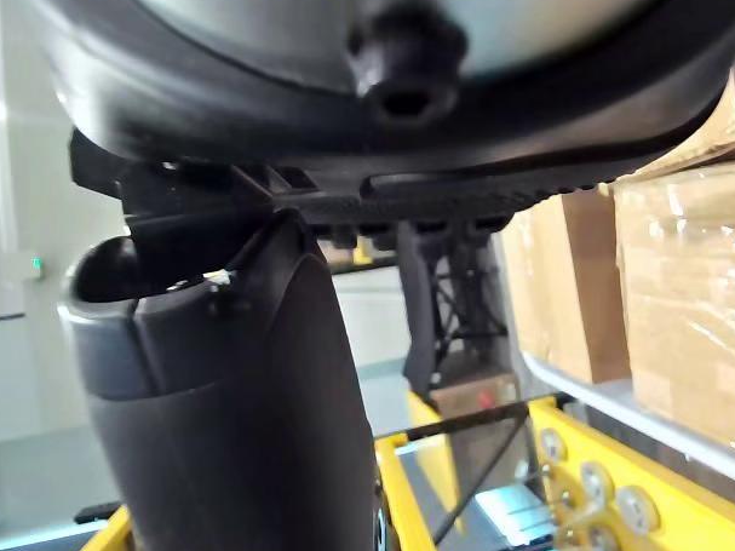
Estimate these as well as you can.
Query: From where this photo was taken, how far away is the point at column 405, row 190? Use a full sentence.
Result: The point at column 405, row 190 sits 7.6 cm from the camera.
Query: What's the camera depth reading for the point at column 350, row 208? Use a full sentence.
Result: The estimated depth of the point at column 350, row 208 from the camera is 8.6 cm.
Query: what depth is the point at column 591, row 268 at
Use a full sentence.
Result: The z-distance from the camera to the point at column 591, row 268 is 39.6 cm.
